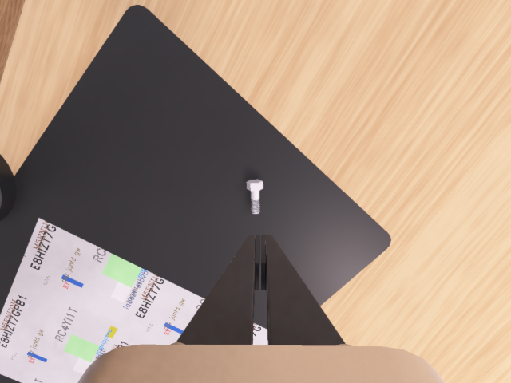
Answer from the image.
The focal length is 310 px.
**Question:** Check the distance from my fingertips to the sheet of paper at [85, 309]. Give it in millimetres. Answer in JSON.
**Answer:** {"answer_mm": 261}

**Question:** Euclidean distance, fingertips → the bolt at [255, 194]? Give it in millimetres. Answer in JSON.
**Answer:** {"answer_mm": 114}

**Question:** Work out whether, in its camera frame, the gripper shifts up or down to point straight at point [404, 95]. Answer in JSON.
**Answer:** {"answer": "up"}

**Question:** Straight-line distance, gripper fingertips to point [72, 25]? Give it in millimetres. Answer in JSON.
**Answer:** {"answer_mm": 230}

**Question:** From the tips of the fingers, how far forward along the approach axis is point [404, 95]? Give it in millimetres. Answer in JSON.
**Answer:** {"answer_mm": 121}

